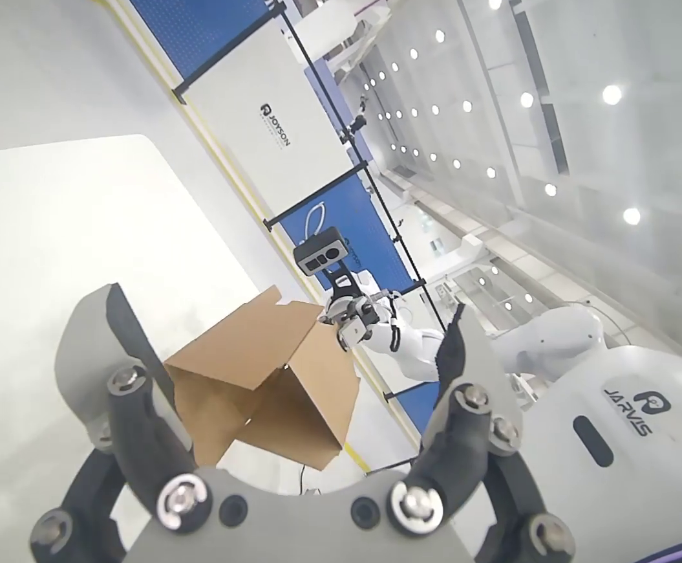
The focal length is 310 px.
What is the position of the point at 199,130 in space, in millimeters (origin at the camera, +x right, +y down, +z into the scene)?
(-1294, -1395, 2721)

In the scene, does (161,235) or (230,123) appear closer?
(161,235)

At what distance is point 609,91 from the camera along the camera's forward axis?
4.064 m

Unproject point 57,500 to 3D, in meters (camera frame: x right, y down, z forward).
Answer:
(-0.223, 0.174, 0.199)

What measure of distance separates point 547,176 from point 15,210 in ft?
22.167

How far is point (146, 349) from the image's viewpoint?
0.086m

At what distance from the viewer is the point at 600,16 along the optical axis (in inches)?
144.05

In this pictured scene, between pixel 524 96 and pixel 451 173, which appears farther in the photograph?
pixel 451 173

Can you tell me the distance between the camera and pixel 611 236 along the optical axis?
5.040m

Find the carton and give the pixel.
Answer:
(266, 373)

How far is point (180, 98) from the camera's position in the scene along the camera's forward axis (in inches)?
103.82

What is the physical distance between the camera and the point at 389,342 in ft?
1.540

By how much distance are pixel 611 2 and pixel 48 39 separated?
17.556 ft

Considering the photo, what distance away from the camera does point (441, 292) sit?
6.639 meters

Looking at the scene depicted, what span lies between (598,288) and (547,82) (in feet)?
10.795

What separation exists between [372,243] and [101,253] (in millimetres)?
3134

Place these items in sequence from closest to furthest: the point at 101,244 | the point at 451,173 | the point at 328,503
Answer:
the point at 328,503
the point at 101,244
the point at 451,173

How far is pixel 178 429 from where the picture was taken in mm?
69
